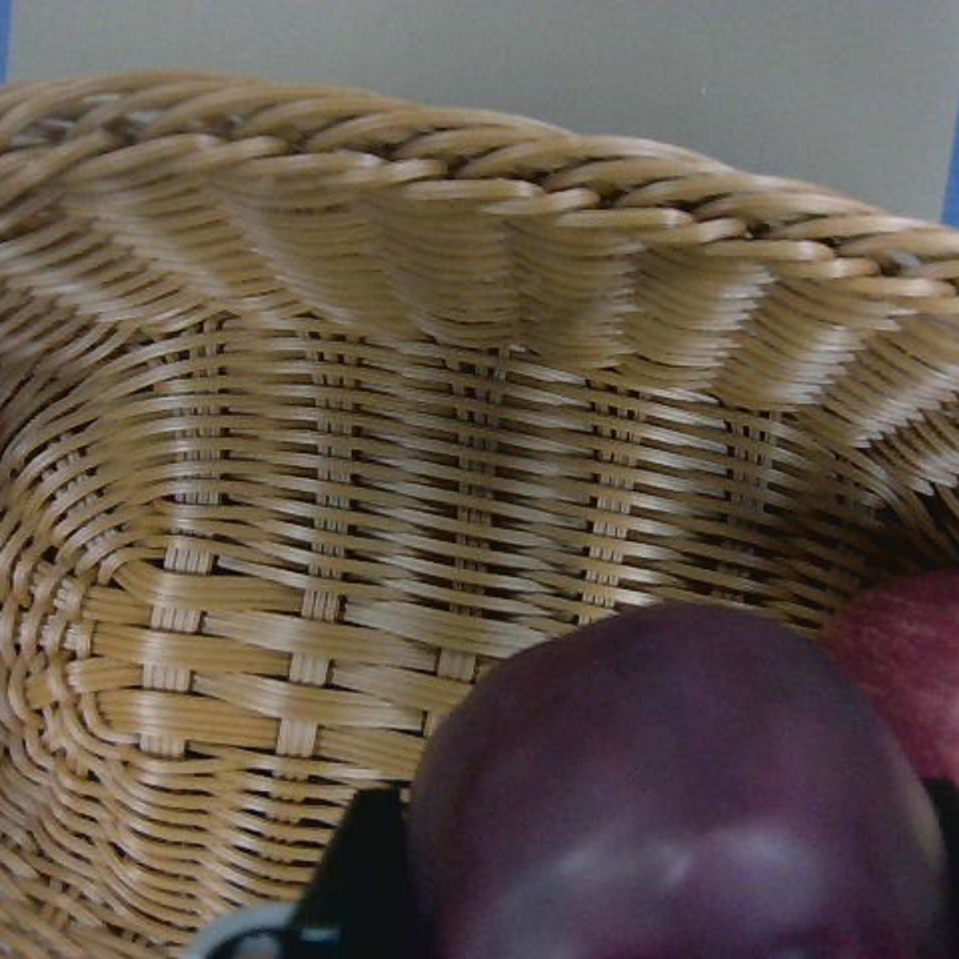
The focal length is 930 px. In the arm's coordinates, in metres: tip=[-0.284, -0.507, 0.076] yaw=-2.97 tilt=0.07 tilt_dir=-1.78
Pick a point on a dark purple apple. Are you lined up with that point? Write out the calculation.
Dark purple apple: at (676, 790)
Where the gripper would land: (624, 704)
Error right in the image ≈ 0.000 m
Error up in the image ≈ 0.022 m, ignoring height (the point only appears below the landing spot because of the viewpoint)
Image right, in the arm's axes = (cos(yaw), sin(yaw)) = (cos(-2.97), sin(-2.97)) = (-0.985, -0.171)
Image up, in the arm's axes = (-sin(yaw), cos(yaw)) = (0.171, -0.985)
Move = error right * image right + error up * image up = 0.000 * (-0.985, -0.171) + 0.022 * (0.171, -0.985) = (0.004, -0.022) m
New position = tip + move = (-0.284, -0.507) + (0.004, -0.022) = (-0.280, -0.529) m
Distance to move = sqrt(0.004^2 + (-0.022)^2) = 0.022 m
Lined up (within 0.02 m)? 0.022 >= 0.02, so no
